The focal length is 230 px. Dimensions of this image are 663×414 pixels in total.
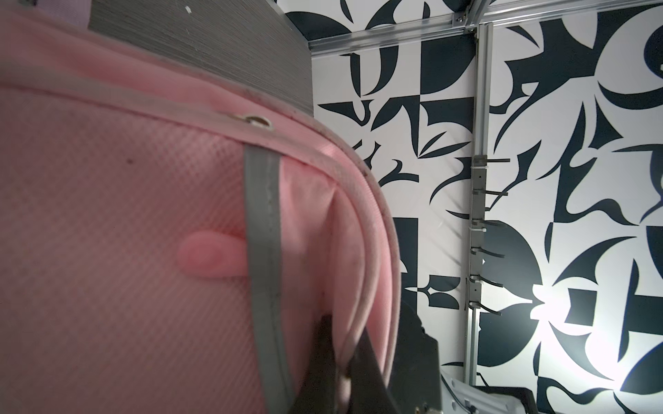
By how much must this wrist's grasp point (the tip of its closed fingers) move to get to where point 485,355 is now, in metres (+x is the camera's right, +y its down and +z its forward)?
(0.433, 0.386, 0.592)

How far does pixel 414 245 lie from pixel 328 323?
664mm

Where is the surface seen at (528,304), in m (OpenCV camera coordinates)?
(0.520, 0.274, 0.637)

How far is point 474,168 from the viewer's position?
23.99 inches

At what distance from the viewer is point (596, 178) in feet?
1.842

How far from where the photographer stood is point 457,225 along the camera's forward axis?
66.1 cm

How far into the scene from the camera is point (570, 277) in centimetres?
60.3

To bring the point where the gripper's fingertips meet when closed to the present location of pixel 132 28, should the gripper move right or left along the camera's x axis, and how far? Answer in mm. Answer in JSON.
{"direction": "left", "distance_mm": 196}

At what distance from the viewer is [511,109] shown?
58.7cm

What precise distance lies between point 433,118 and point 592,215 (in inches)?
17.67

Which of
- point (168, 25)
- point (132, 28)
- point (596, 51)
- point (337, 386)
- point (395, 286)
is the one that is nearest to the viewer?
point (337, 386)

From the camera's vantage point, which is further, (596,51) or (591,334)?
(591,334)

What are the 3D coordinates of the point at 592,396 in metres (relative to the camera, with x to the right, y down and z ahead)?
(0.684, 0.506, 0.627)

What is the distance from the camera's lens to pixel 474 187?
614mm

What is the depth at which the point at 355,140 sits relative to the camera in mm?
703

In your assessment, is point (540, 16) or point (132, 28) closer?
point (132, 28)

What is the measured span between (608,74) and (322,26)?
68.2cm

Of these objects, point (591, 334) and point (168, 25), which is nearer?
point (168, 25)

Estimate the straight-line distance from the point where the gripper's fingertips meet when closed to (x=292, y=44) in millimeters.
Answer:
599

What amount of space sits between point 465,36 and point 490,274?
598 millimetres

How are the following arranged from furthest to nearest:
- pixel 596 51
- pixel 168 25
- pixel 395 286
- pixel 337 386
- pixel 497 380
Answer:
pixel 497 380
pixel 596 51
pixel 168 25
pixel 395 286
pixel 337 386

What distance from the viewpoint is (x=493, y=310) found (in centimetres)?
65.9

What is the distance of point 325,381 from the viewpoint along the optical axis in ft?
0.206

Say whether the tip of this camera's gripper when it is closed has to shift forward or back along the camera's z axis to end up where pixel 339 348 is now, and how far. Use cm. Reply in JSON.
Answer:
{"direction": "back", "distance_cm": 2.3}

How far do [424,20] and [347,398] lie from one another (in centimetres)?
74.1

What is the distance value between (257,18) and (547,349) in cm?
102.4

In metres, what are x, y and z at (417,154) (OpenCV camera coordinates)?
(0.223, -0.116, 0.663)
